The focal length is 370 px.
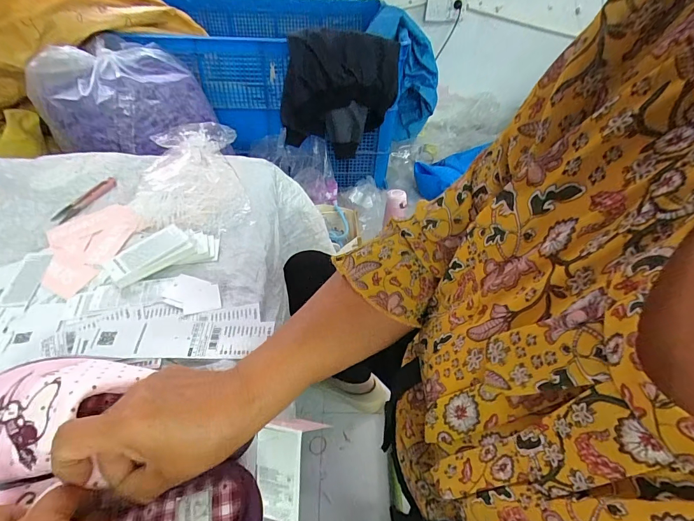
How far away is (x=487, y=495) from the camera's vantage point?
22.1cm

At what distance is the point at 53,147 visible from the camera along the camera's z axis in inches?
43.11

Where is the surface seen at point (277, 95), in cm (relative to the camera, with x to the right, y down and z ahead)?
(-23.2, -54.8, 121.8)

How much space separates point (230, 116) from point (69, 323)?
963 millimetres

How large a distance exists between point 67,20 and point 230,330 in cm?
100.1

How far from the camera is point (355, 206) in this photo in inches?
52.14

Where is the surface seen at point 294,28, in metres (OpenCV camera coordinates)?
(-0.223, -0.981, 1.553)

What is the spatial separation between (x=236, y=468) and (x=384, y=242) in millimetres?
218

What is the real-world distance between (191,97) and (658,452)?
1.16m

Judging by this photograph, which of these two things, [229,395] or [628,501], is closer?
[628,501]

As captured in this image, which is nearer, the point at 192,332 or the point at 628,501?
the point at 628,501

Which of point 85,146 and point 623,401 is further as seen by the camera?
point 85,146

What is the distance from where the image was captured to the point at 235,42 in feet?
3.45

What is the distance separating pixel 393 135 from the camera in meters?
1.53

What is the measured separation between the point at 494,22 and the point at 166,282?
1.81 metres

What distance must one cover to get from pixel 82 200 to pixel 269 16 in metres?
1.27

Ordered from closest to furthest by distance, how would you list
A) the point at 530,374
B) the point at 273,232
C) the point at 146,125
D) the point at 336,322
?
1. the point at 530,374
2. the point at 336,322
3. the point at 273,232
4. the point at 146,125

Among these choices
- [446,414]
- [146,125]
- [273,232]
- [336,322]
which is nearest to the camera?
[446,414]

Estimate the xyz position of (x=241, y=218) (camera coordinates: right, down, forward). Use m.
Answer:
(-0.153, -0.061, 0.530)

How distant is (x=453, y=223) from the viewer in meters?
0.28

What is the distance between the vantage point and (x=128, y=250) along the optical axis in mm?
444

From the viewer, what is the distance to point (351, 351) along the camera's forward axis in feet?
1.01

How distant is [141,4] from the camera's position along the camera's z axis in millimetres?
1006
